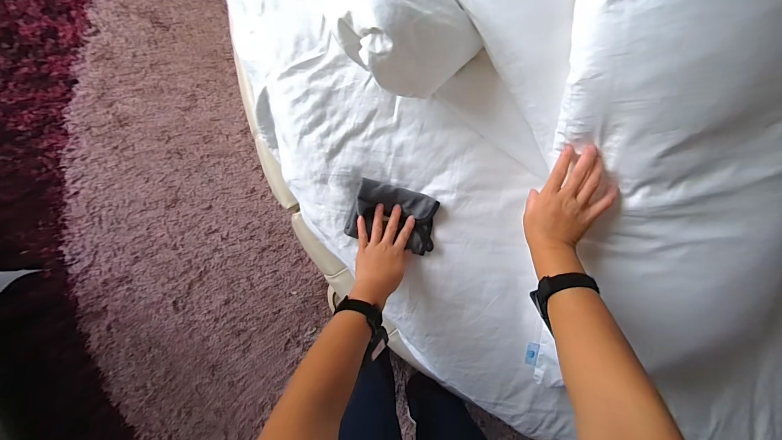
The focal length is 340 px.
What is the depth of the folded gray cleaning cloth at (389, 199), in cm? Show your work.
Opposite edges: (345, 221), (433, 245)
Real size ≈ 15.7 cm
Size in pixels = √((433 - 345)² + (245 - 221)²) = 91 px
Depth = focal length × real size / size in pixels = 340 × 15.7 / 91 = 58.7 cm
